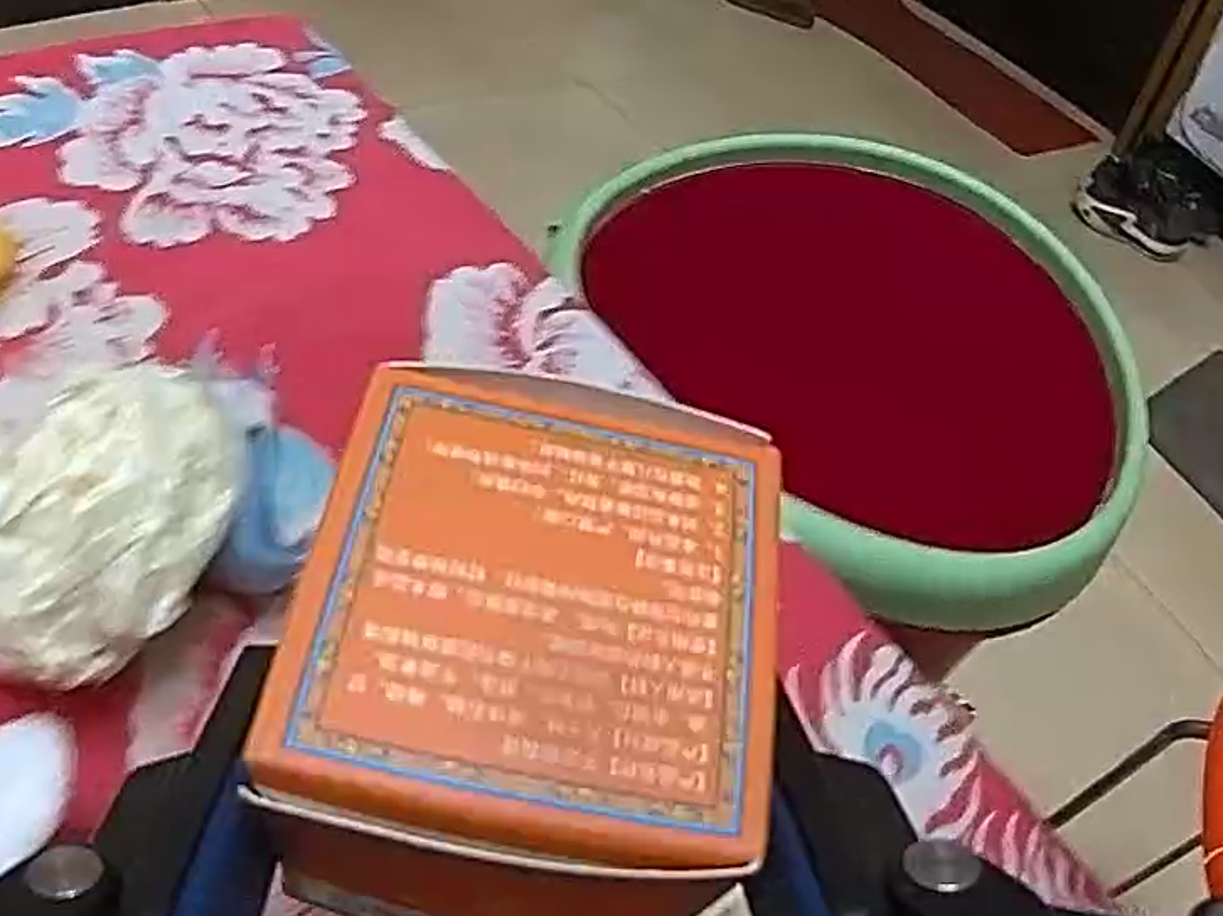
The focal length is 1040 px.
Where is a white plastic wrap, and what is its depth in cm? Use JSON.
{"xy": [54, 536], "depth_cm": 15.9}
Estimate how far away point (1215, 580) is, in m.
1.103
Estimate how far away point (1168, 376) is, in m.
1.427
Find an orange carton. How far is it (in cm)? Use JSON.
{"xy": [512, 718], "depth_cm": 8.4}
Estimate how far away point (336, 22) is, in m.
1.671
